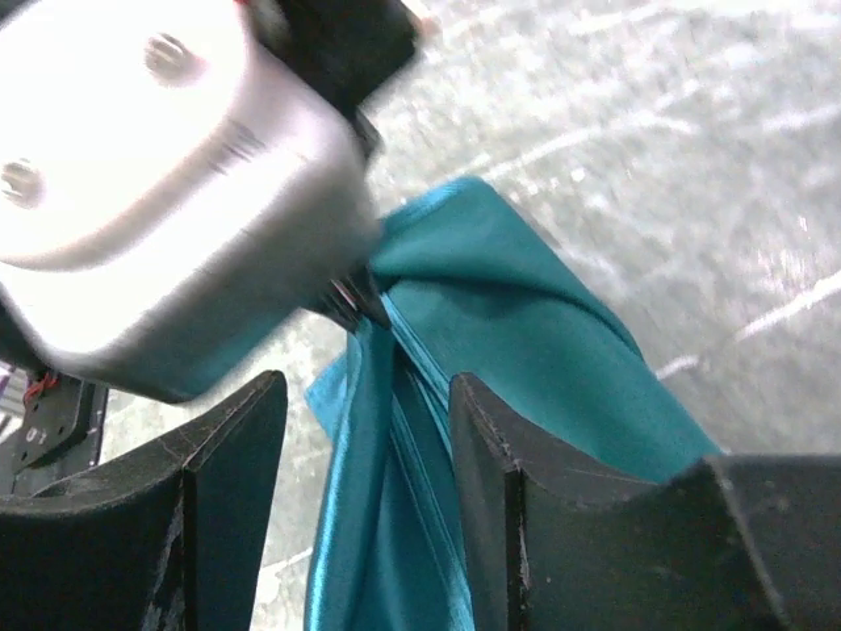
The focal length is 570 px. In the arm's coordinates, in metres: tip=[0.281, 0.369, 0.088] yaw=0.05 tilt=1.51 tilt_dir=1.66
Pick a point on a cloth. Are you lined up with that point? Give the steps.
Cloth: at (497, 316)
Spot straight below the gripper: (499, 475)
Offset right in the picture ≈ 0.012 m
Offset up in the picture ≈ 0.059 m
Picture right, in the arm's axes = (cos(yaw), sin(yaw)) = (cos(0.05), sin(0.05)) = (0.999, 0.050)
Picture up, in the arm's axes = (-sin(yaw), cos(yaw)) = (-0.050, 0.999)
Move = offset right * picture right + offset up * picture up = 0.012 * (0.999, 0.050) + 0.059 * (-0.050, 0.999) = (0.009, 0.060) m
Target = tip + move = (0.281, 0.369) + (0.009, 0.060) = (0.290, 0.429) m
Length of the move = sqrt(0.009^2 + 0.060^2) = 0.061 m
Lined up (within 0.02 m)? 0.061 >= 0.02, so no
